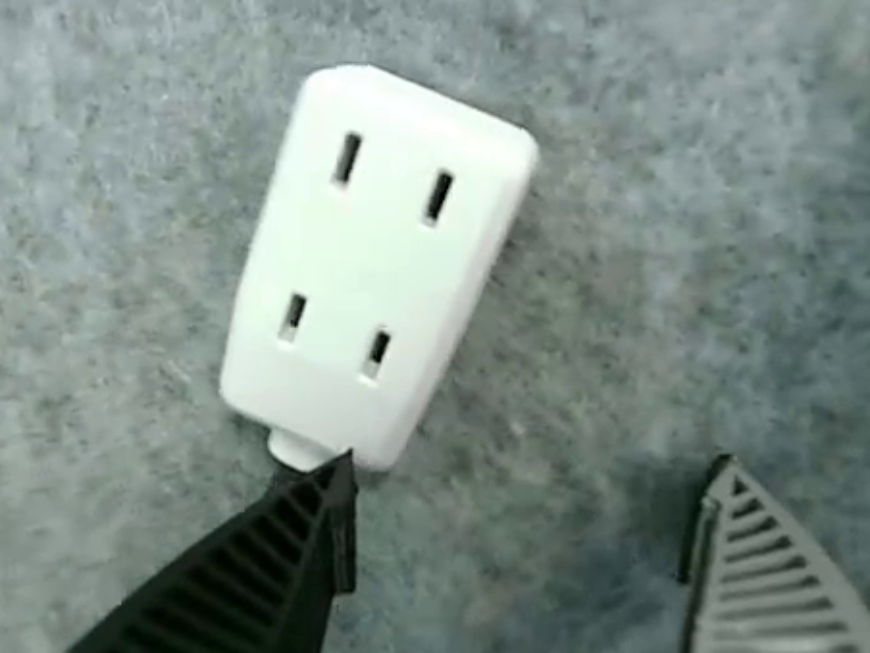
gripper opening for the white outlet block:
3.0 cm
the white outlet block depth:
11.2 cm
